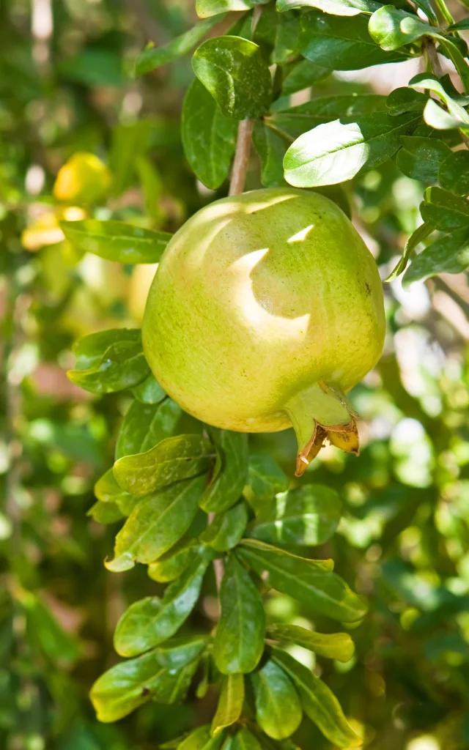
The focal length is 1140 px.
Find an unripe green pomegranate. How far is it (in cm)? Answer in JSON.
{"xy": [267, 318], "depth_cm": 34.8}
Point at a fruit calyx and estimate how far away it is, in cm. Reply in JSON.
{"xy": [321, 422], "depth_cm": 36.2}
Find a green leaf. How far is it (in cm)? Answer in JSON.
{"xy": [344, 149], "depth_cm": 34.9}
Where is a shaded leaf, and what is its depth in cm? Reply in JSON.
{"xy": [303, 580], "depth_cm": 41.2}
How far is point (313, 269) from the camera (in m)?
0.35
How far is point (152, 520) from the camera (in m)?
0.40
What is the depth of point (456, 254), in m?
0.35
